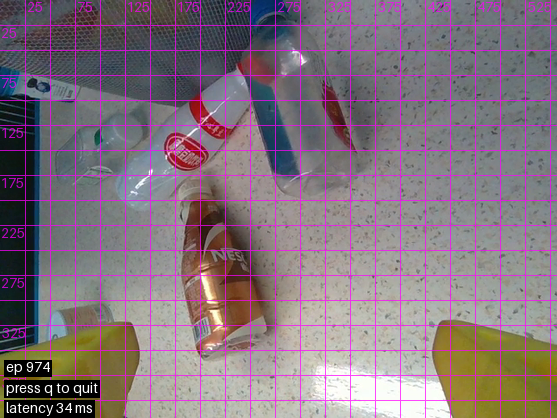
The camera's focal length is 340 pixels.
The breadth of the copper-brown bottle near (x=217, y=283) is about 2.1 in.
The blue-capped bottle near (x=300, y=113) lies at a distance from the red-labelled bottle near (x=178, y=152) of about 5.9 in.
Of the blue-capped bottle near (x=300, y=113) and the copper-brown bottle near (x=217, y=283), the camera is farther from the copper-brown bottle.
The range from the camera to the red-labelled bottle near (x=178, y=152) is 12.6 in.
